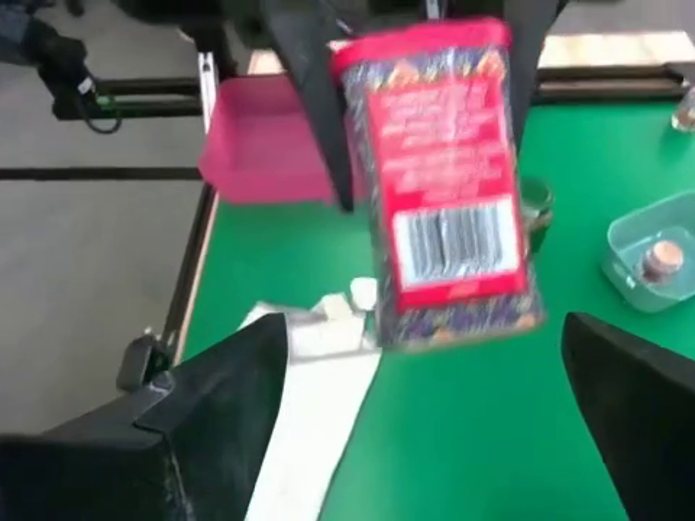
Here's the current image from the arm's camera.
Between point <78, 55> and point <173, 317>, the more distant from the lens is point <78, 55>.
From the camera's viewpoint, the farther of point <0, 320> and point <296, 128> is point <0, 320>.
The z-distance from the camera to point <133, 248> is 64.9 inches.
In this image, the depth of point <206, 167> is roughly 23.4 inches.
